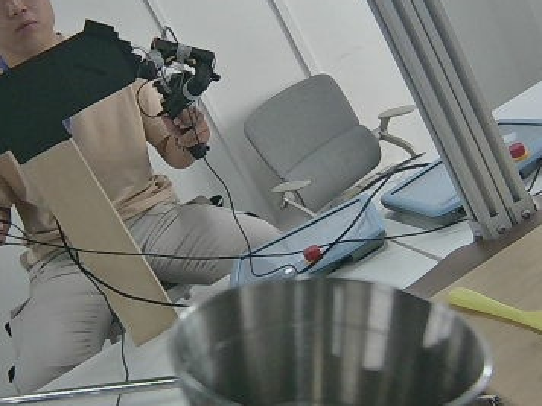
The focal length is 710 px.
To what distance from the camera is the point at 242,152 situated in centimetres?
271.0

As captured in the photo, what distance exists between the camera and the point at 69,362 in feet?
4.70

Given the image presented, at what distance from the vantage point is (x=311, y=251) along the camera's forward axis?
116.9 centimetres

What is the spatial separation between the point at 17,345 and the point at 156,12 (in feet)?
4.72

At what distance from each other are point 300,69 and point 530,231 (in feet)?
6.92

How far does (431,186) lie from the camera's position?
123.2 centimetres

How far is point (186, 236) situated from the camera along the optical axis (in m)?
1.61

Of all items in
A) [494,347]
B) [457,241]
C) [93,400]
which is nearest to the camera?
[494,347]

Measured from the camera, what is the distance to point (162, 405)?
104.6cm

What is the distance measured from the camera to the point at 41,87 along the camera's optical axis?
1204mm

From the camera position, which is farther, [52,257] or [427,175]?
[52,257]

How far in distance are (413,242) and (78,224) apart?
58.4 cm

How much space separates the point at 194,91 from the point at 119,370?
527 mm

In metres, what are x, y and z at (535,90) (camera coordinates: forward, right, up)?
(1.551, 0.575, 0.246)

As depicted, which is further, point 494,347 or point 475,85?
point 475,85

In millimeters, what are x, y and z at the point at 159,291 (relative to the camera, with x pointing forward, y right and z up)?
(1303, -206, -163)

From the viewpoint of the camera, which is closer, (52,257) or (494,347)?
(494,347)

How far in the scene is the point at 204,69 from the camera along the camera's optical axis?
1.33 metres

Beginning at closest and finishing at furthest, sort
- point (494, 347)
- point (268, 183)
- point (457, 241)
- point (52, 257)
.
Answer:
point (494, 347)
point (457, 241)
point (52, 257)
point (268, 183)

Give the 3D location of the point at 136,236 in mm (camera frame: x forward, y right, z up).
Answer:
(1703, -325, -81)

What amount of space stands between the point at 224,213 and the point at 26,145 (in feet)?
1.75

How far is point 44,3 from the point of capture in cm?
164.7

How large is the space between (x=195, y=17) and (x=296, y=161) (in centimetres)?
65.0
